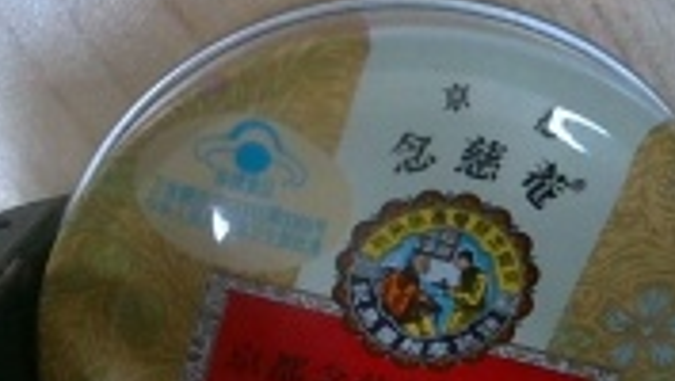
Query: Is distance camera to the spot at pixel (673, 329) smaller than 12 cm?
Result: yes
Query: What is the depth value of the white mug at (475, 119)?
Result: I'd need a view that shows the white mug, and this one doesn't.
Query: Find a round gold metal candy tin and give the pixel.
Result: (402, 329)
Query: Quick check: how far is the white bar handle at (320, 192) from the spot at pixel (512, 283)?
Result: I don't see any white bar handle in this image.
